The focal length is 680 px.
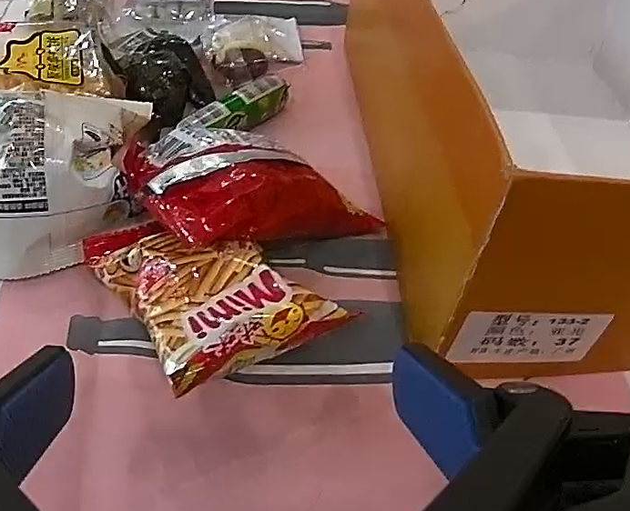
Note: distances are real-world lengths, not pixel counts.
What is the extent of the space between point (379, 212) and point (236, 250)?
0.359 ft

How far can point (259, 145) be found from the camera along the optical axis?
0.337 m

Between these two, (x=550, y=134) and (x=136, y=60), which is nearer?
(x=136, y=60)

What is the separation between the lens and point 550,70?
1.668 feet

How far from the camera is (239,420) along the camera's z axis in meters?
0.273

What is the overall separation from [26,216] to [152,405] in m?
0.103

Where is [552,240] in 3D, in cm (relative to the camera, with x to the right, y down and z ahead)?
(8.6, -0.4, 23.5)

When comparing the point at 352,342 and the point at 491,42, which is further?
the point at 491,42

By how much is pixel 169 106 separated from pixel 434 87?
174mm

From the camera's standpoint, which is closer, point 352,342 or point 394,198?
point 352,342

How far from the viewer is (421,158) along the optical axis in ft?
1.000

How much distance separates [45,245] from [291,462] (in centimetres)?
14.9

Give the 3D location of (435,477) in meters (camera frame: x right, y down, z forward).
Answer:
(0.051, 0.091, 0.265)

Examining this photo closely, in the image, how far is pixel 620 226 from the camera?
0.766 feet

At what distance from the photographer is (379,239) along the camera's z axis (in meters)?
0.356

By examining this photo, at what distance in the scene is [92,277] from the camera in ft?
1.022

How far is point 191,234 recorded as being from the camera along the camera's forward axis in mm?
280

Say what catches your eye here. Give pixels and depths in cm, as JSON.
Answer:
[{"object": "Mimi snack bag", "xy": [222, 306], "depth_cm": 26.7}, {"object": "yellow-labelled bag", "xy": [49, 62], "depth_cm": 37.5}, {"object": "dark packet", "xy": [165, 75], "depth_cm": 38.8}, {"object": "white bag", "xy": [40, 177], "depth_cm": 28.4}, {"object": "green packet", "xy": [253, 102], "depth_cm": 39.5}, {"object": "red foil bag", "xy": [248, 195], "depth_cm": 29.6}]
